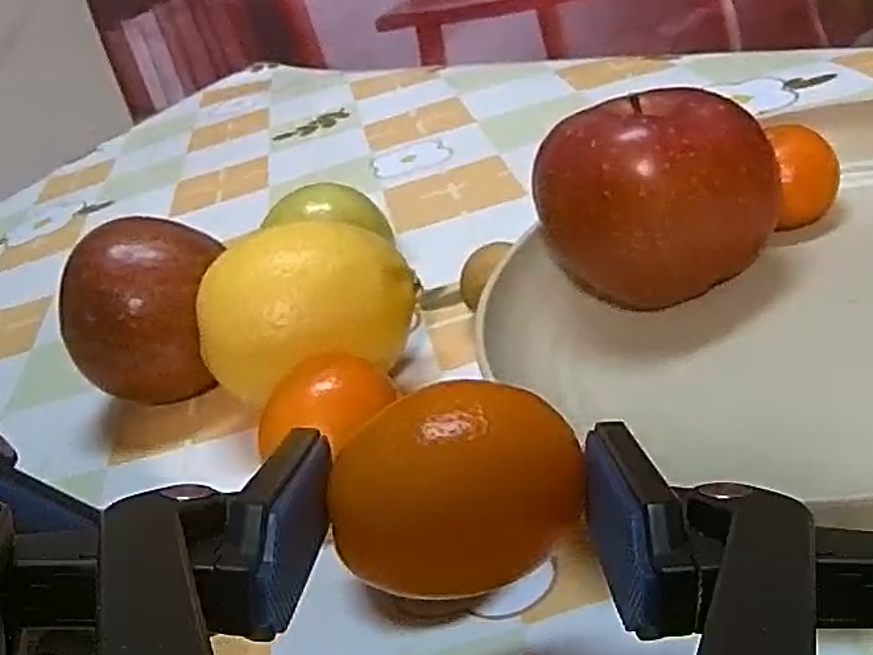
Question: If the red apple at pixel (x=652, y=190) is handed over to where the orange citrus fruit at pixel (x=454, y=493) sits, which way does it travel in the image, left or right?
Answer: left

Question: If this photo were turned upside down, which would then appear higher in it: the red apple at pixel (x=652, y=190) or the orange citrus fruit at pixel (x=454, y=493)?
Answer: the orange citrus fruit

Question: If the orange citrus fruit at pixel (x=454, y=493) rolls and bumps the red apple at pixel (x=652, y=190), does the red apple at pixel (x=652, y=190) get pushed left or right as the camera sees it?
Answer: right

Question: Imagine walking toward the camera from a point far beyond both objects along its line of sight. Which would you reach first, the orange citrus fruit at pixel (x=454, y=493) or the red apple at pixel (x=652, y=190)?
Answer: the red apple

